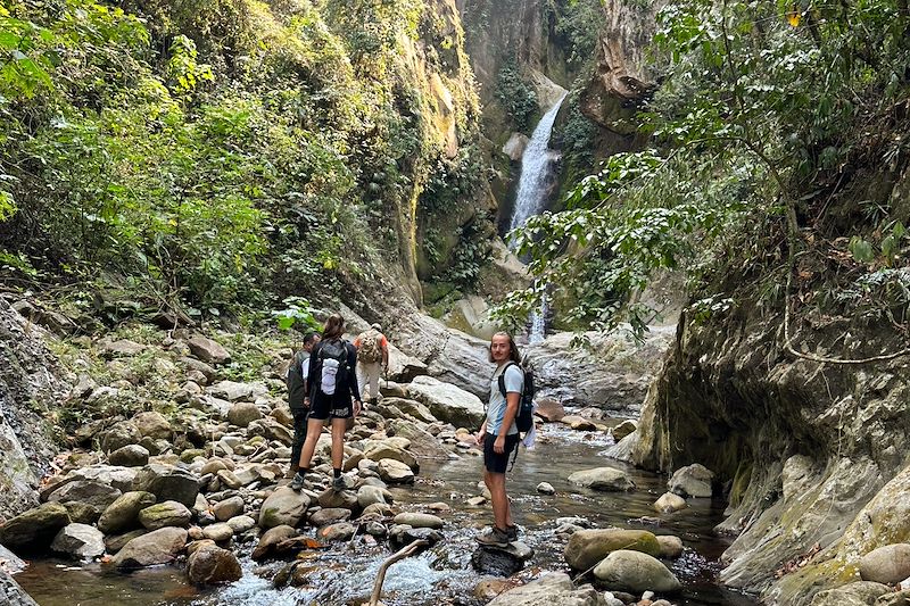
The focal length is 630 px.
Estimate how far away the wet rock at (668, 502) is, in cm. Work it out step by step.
Opposite edges: (654, 508), (683, 498)
Physical size ≈ 36.0 cm
Size in the image = sqrt((683 - 654)^2 + (508 - 498)^2) = 31 px
Distance from the camera = focal length * physical size / size in the image = 630 * 36.0 / 31 = 731.6 cm
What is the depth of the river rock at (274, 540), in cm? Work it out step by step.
Opposite edges: (251, 557), (294, 528)
Physical size ≈ 41.7 cm
Size in the image = sqrt((294 - 251)^2 + (557 - 528)^2) = 52 px
Distance from the camera = focal length * physical size / size in the image = 630 * 41.7 / 52 = 505.2 cm
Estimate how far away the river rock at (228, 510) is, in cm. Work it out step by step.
Opposite edges: (213, 515), (244, 501)
Physical size ≈ 29.8 cm
Size in the image = sqrt((244 - 213)^2 + (515 - 501)^2) = 34 px
Distance from the camera = focal length * physical size / size in the image = 630 * 29.8 / 34 = 552.2 cm
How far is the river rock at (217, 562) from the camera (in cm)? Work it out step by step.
Opposite edges: (185, 568), (241, 568)
Physical size ≈ 40.2 cm
Size in the image = 241 - 185 = 56 px
Distance from the camera = focal length * physical size / size in the image = 630 * 40.2 / 56 = 452.2 cm
